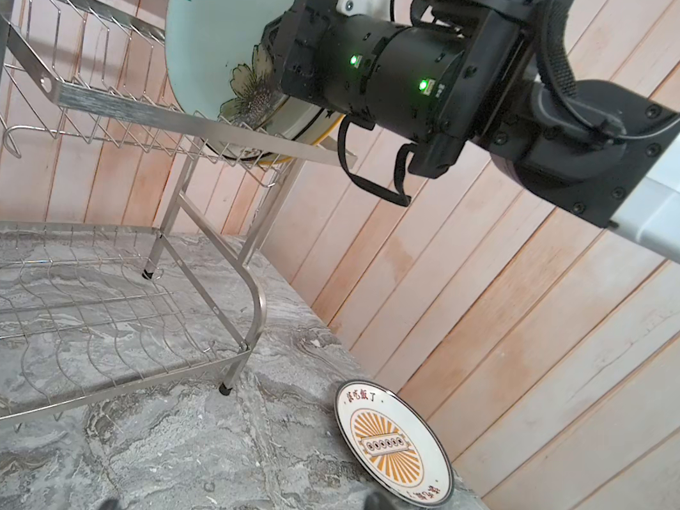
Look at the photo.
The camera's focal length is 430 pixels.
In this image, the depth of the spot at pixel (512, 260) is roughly 29.5 inches.
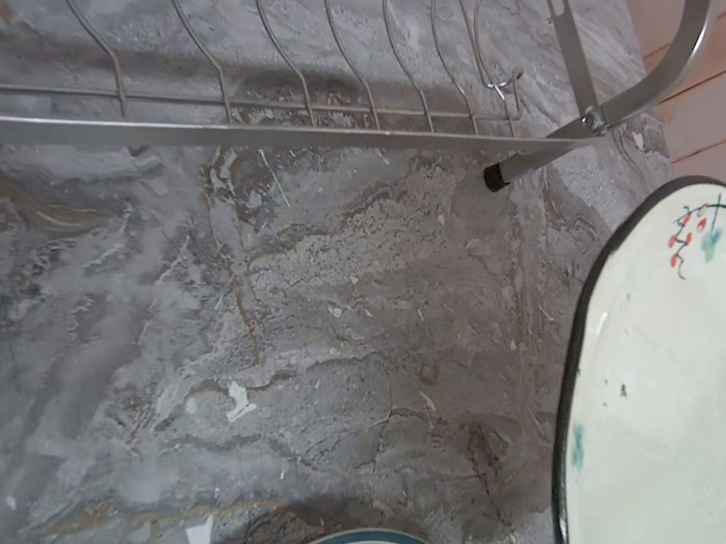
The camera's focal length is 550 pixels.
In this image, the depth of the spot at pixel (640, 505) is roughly 7.7 inches.
